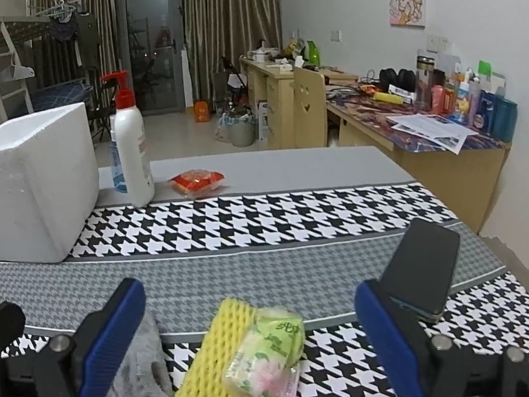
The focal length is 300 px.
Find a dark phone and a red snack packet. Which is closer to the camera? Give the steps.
Dark phone: at (418, 273), depth ≈ 26.9 cm
Red snack packet: at (196, 182), depth ≈ 43.4 cm
Comparison: 26.9 < 43.4
Answer: dark phone
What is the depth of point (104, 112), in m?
2.847
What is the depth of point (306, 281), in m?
0.294
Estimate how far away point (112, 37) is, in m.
3.060
